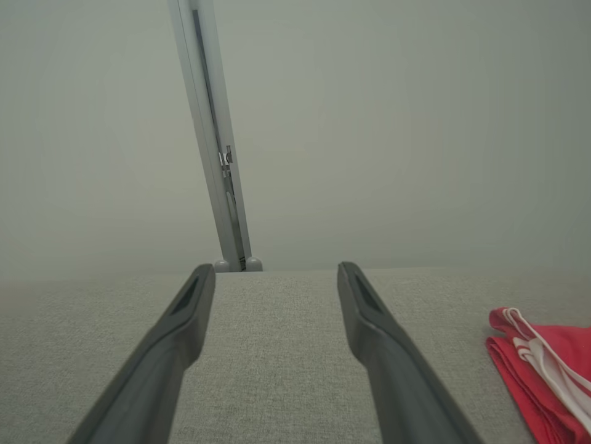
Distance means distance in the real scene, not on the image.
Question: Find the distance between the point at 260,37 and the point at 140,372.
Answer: about 23.5 inches

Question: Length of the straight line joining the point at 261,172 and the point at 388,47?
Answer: about 12.0 inches

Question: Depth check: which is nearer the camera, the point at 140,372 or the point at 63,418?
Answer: the point at 140,372

